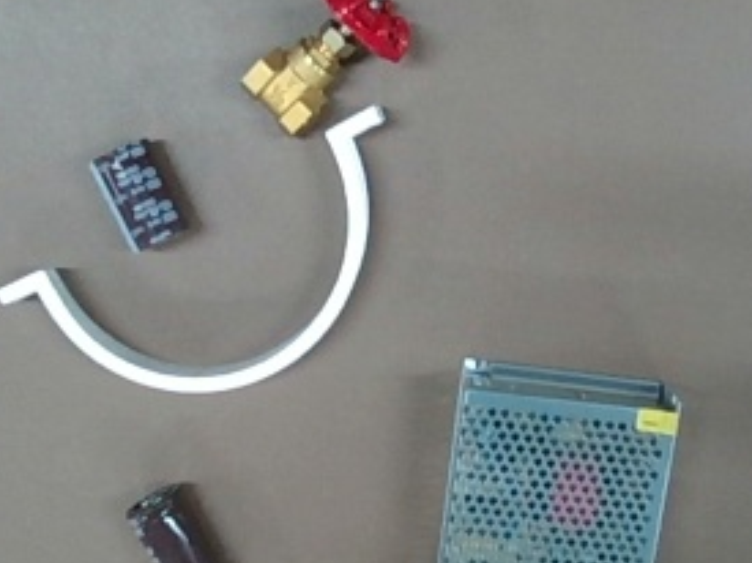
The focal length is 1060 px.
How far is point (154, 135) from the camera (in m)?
0.503
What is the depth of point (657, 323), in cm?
51.6
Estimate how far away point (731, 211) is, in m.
0.505
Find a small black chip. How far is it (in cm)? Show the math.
Location: (146, 198)
Edge pixels: (117, 146), (164, 245)
Apparent size = √((164 - 117)² + (245 - 146)²) = 110 px
True size ≈ 4.9 cm
Distance = focal length × true size / apparent size = 1060 × 4.9 / 110 = 47.2 cm
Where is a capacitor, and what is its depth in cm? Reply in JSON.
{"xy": [179, 558], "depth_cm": 51.8}
